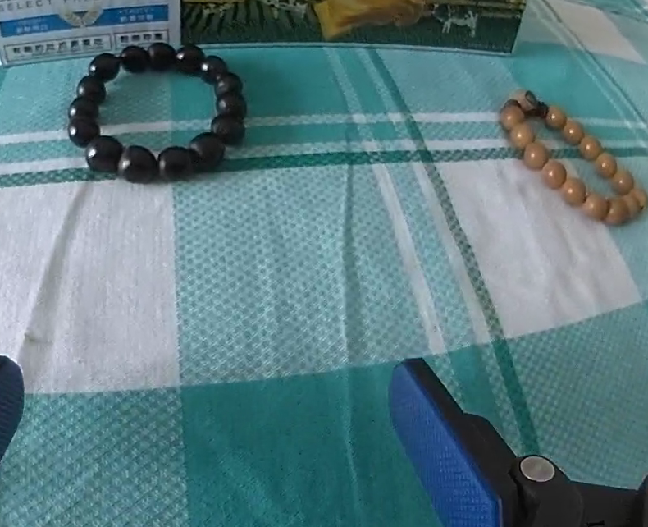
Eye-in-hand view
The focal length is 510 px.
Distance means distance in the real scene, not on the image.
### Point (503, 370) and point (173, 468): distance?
98 mm

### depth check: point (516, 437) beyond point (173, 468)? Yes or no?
Yes

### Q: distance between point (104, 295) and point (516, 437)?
126 mm

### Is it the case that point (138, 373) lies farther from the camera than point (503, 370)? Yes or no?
No

